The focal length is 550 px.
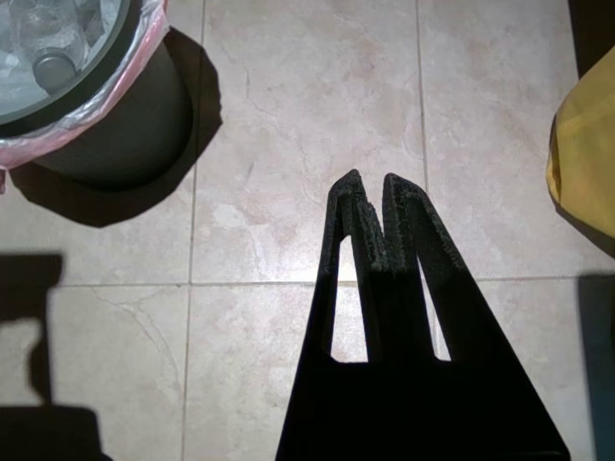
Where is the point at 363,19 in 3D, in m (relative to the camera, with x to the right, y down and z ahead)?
(0.078, -0.294, 0.749)

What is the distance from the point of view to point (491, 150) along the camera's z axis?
70.7cm

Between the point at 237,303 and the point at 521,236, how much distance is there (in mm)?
370

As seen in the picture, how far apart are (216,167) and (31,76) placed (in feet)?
0.862

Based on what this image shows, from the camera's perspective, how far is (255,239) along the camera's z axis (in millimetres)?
719

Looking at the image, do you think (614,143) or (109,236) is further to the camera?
(109,236)

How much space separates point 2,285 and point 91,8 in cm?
39.2

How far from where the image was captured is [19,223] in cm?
75.3

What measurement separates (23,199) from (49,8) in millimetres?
296

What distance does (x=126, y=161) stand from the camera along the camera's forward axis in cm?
65.7

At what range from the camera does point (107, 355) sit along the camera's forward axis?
27.67 inches

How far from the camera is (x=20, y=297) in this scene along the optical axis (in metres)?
0.730

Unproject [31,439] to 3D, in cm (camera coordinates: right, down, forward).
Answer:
(-33.6, 25.4, 69.1)

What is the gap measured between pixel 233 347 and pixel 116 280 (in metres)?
0.178

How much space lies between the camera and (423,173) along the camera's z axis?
2.338ft

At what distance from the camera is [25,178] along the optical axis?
0.768 m

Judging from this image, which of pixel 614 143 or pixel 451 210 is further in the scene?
pixel 451 210

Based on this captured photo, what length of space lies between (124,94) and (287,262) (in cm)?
28.7

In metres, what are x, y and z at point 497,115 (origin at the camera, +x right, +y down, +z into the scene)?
(0.253, -0.154, 0.715)

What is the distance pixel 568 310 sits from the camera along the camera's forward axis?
2.166 ft
